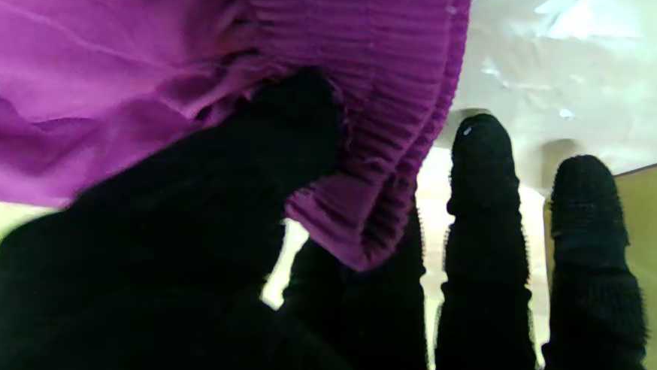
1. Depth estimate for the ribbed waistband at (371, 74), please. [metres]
0.095 m
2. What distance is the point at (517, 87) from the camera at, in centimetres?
10.6 cm
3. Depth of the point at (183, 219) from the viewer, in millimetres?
67 mm
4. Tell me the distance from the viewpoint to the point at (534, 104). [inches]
4.3 in
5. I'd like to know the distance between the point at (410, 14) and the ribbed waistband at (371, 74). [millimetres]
17 mm
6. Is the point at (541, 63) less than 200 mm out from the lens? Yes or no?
yes
